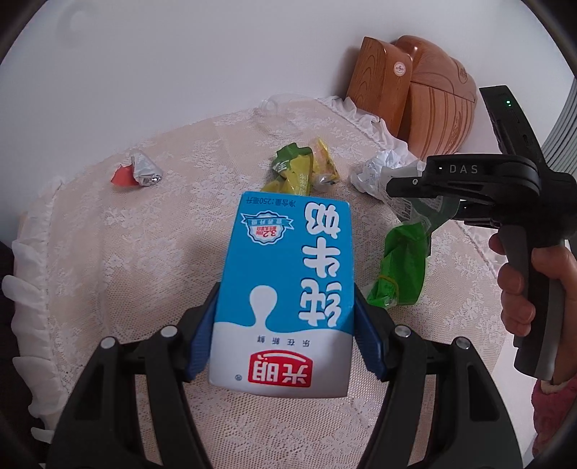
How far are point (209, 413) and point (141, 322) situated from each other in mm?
98

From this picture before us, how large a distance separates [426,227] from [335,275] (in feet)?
0.416

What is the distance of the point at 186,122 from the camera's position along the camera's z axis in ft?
1.038

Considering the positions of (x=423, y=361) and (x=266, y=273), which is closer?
(x=423, y=361)

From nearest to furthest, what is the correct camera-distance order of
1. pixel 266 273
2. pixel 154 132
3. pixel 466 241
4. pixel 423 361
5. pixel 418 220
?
1. pixel 423 361
2. pixel 266 273
3. pixel 418 220
4. pixel 466 241
5. pixel 154 132

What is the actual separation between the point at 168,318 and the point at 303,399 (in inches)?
5.25

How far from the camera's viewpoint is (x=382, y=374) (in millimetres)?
61

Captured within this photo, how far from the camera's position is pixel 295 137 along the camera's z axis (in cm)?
33.4

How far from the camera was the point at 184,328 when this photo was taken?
78 mm

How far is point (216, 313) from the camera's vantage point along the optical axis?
0.091 meters

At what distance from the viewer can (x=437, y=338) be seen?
17.6 cm

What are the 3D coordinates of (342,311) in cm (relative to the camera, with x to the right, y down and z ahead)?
(2.6, 3.4, 9.3)

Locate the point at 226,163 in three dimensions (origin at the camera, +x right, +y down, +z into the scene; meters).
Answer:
(-0.076, -0.093, 0.276)

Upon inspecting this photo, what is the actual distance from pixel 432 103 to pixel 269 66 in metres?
0.535

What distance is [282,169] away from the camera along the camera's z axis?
24.4 centimetres

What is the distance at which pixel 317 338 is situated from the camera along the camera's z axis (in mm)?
87

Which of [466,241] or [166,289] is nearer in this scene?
[166,289]

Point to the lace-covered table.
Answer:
(126, 260)
